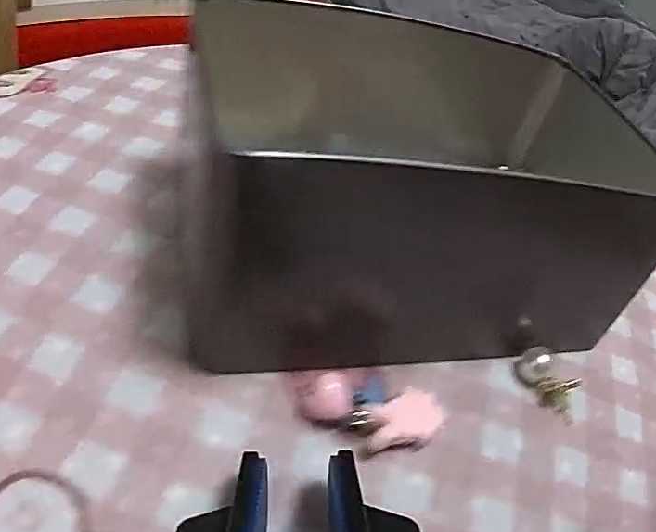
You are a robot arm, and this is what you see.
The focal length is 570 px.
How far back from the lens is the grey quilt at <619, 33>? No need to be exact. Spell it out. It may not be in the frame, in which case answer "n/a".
ninety-six centimetres
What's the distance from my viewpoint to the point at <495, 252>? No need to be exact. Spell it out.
fourteen centimetres
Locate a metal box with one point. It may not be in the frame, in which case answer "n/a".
<424, 237>
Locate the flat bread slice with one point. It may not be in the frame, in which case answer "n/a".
n/a
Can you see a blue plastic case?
no
